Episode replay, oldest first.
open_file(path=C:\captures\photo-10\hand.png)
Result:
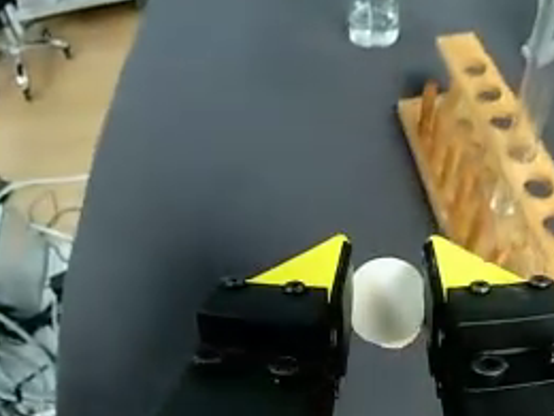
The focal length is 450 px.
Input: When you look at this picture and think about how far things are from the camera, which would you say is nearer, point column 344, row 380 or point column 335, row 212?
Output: Point column 344, row 380 is closer to the camera.
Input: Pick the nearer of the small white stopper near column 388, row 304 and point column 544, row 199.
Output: The small white stopper near column 388, row 304 is nearer the lens.
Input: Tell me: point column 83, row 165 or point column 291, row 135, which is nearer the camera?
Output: It's point column 291, row 135.
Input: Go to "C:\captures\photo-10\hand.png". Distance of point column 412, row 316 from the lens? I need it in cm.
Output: Approximately 10cm.
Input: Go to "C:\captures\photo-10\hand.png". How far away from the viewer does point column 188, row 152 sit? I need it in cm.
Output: Around 43cm.
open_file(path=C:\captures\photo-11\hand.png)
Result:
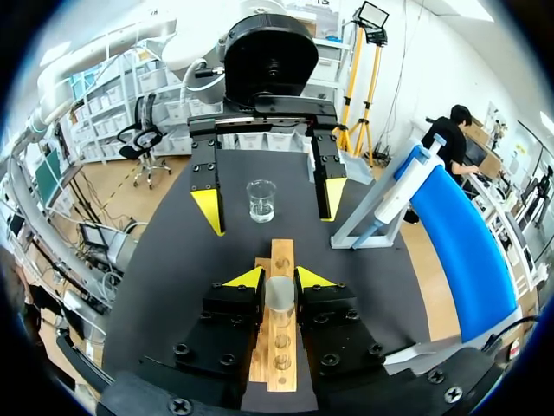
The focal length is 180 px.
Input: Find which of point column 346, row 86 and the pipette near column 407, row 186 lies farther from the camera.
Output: That would be point column 346, row 86.
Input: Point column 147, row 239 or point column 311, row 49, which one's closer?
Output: Looks like point column 311, row 49.
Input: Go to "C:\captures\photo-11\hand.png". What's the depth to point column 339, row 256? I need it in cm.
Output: Around 37cm.
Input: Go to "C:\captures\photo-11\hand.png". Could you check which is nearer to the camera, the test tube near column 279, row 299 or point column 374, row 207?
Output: The test tube near column 279, row 299 is closest.
